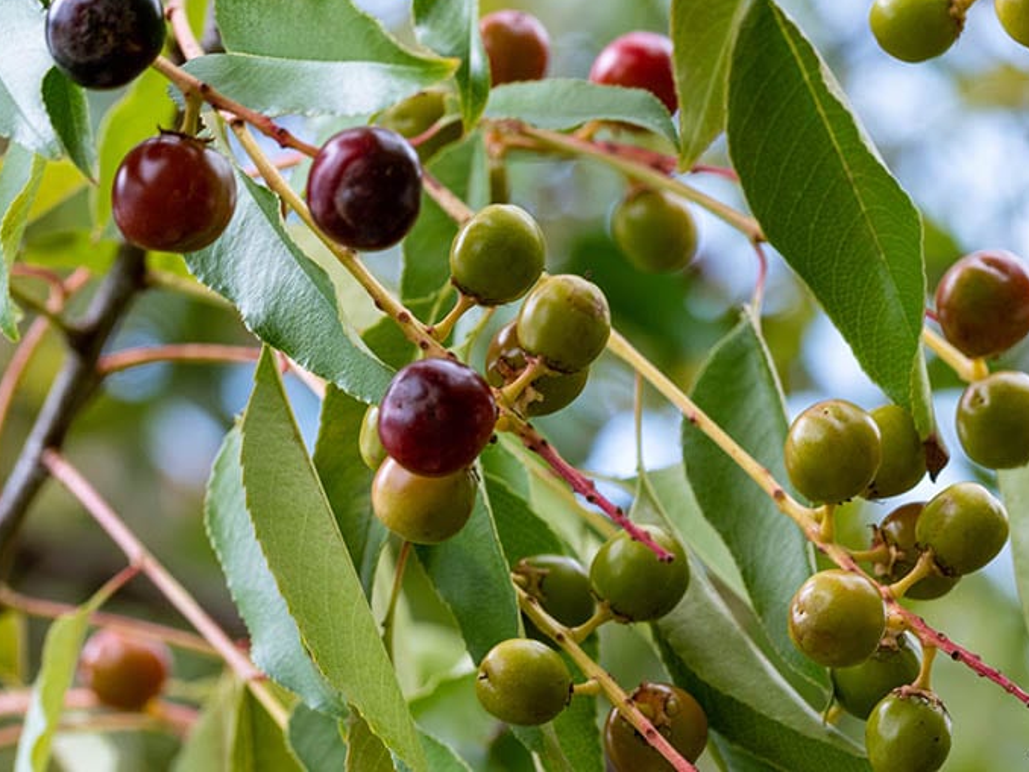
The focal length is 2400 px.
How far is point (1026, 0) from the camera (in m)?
0.195
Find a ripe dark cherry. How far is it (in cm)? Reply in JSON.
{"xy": [173, 194], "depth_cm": 18.0}
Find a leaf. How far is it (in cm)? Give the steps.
Location: (829, 202)
Edges: (747, 17), (929, 433)
Size in the image = √((929 - 747)² + (433 - 17)²) = 454 px
Physical size ≈ 3.9 cm
Depth = focal length · physical size / size in the image = 2400 · 3.9 / 454 = 20.6 cm
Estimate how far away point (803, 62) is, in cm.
21.2
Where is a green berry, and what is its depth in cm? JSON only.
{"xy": [1005, 419], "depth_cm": 20.5}
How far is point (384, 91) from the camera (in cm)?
19.1
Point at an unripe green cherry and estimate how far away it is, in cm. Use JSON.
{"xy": [832, 451], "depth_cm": 19.5}
